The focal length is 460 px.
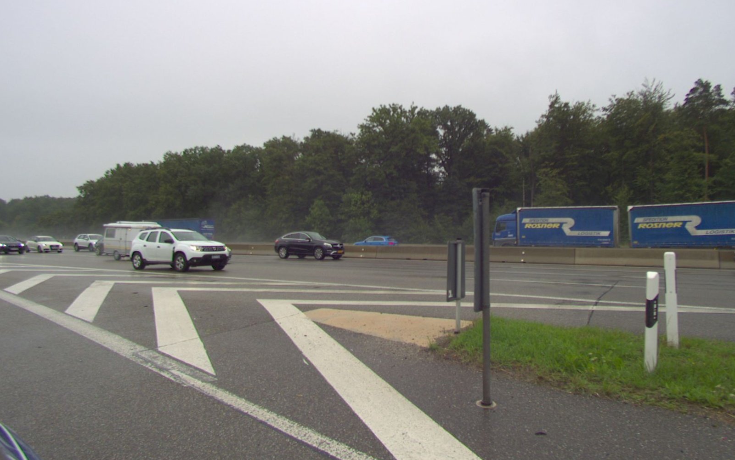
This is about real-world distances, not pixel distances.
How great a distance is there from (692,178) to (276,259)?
5666 centimetres

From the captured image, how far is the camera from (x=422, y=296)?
943 cm

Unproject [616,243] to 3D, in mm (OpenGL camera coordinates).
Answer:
(19432, -973, -35129)

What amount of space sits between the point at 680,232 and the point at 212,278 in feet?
110

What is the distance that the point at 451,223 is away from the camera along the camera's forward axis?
7764 centimetres

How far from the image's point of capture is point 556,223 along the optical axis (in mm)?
37621

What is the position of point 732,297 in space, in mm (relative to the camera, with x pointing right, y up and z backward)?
(7292, -1311, -8955)

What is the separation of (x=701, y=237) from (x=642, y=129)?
5081 centimetres

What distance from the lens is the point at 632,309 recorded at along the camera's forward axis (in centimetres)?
738

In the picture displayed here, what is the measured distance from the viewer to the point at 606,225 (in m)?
35.6

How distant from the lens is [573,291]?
10.3m

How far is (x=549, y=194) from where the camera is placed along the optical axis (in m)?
71.2

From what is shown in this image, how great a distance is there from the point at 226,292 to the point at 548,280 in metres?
9.00

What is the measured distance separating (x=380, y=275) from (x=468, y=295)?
6.39 meters

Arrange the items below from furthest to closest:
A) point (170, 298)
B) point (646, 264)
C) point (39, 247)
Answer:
1. point (39, 247)
2. point (646, 264)
3. point (170, 298)

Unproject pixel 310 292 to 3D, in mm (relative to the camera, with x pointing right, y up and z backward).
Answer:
(-1266, -1369, -10388)

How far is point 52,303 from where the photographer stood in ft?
30.2

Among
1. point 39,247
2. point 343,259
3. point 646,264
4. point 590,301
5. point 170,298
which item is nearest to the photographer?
point 590,301

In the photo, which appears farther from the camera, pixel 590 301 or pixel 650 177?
pixel 650 177

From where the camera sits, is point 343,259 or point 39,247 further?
point 39,247

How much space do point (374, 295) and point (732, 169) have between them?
2790 inches

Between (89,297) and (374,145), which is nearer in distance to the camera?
(89,297)

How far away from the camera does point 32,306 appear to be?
900 centimetres
